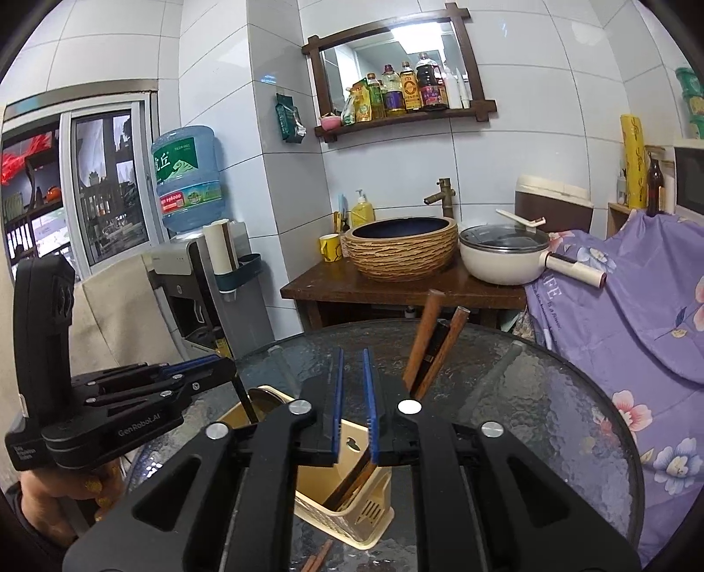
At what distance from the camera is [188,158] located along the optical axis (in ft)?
2.41

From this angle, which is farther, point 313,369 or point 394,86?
point 394,86

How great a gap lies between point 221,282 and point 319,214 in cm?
53.1

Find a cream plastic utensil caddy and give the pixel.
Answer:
[352, 519]

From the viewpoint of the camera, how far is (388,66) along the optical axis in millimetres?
804

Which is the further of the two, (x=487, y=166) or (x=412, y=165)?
(x=412, y=165)

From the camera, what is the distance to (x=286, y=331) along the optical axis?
44.09 inches

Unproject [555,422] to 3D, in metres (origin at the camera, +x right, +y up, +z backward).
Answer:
(0.288, -0.195, -0.262)

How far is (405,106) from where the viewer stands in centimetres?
86.1

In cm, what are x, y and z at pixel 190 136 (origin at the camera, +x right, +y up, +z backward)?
(-55.6, 51.2, -71.3)

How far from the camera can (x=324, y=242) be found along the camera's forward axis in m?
1.12

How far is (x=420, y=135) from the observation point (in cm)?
95.4

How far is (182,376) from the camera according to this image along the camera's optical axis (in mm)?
135

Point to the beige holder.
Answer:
[348, 497]

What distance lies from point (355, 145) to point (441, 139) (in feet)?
1.22

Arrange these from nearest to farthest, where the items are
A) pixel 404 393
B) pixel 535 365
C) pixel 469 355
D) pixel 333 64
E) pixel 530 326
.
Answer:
pixel 404 393 < pixel 535 365 < pixel 469 355 < pixel 530 326 < pixel 333 64

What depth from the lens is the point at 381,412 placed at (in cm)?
8.0

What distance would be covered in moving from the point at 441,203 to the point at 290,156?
0.61 m

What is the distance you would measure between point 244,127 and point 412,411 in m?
1.03
